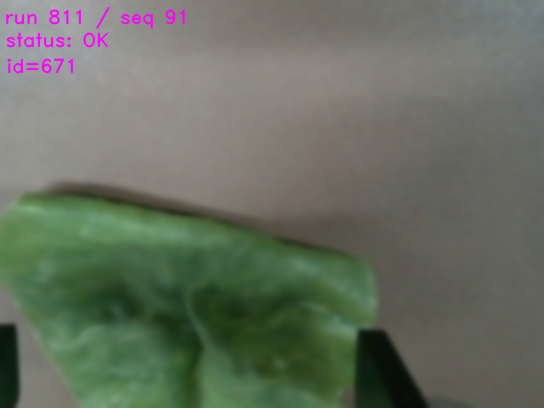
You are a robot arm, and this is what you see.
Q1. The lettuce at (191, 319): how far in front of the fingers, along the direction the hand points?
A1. 16 millimetres forward.

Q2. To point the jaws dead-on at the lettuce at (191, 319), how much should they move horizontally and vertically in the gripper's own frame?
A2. Approximately 0 millimetres to the right and 5 millimetres up.

